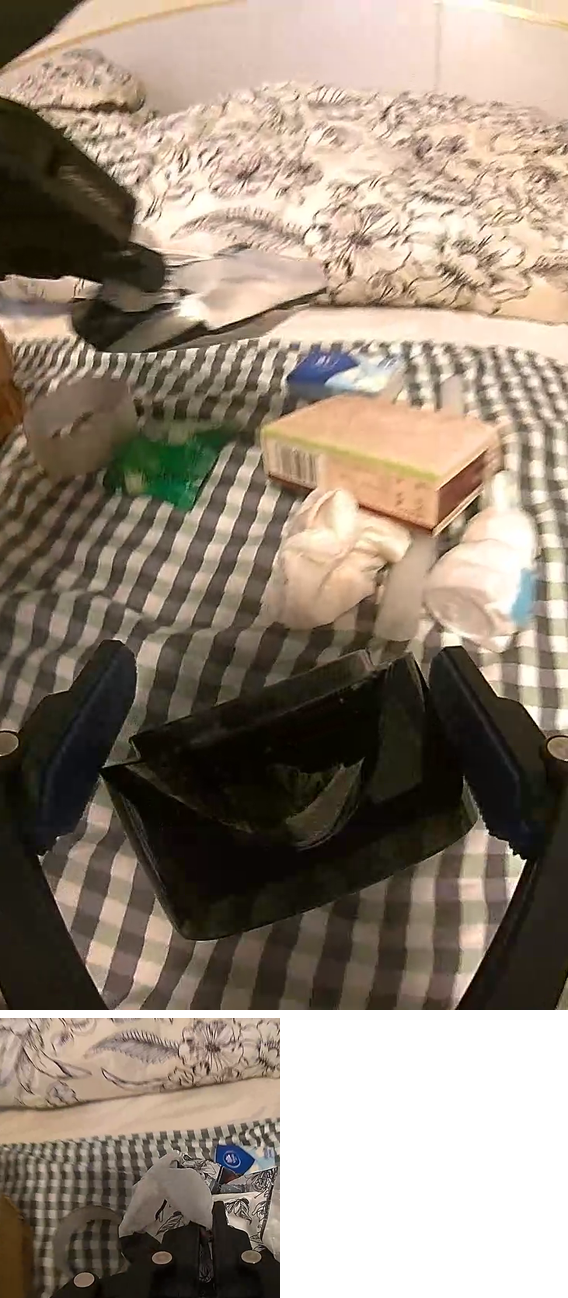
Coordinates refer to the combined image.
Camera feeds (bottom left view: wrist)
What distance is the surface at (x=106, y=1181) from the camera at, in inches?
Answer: 11.7
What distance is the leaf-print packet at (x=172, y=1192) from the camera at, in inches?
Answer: 5.0
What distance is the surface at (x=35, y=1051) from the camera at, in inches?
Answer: 12.4
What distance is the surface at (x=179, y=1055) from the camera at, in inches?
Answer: 13.3
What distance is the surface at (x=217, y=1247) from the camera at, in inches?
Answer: 3.3
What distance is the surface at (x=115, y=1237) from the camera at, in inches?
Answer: 10.2
